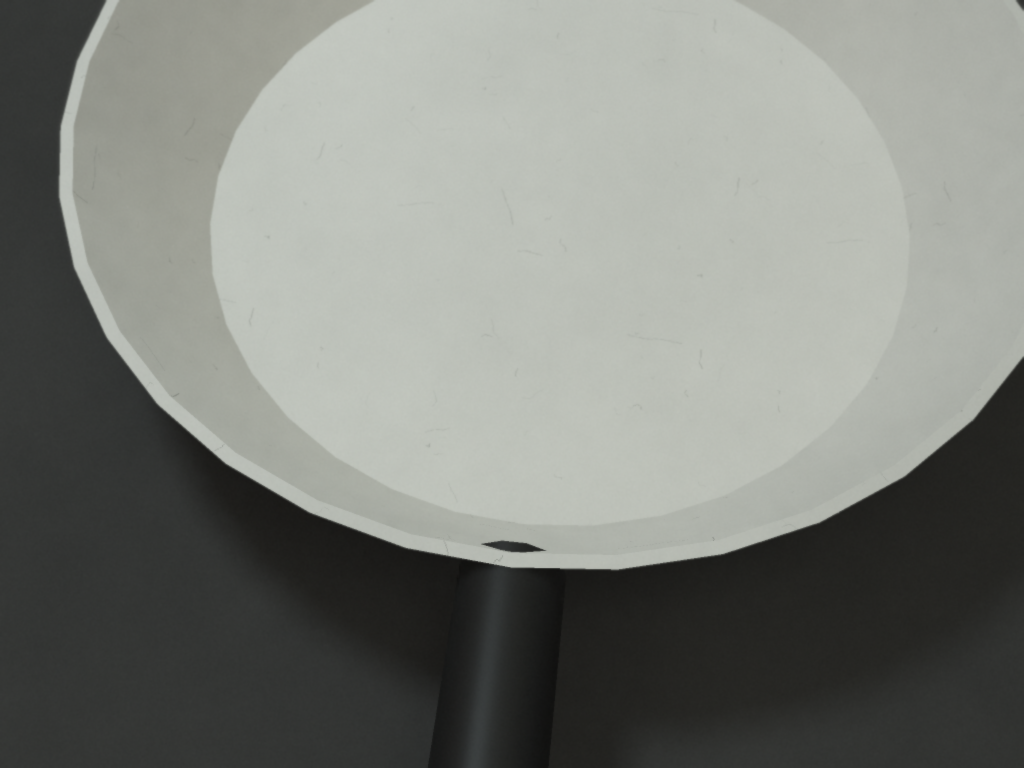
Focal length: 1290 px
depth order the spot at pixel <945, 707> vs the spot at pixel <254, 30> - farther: spot at pixel <254, 30>
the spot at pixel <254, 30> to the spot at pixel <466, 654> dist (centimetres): 20.2
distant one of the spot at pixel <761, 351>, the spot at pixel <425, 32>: spot at pixel <425, 32>
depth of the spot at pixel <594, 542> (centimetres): 27.1
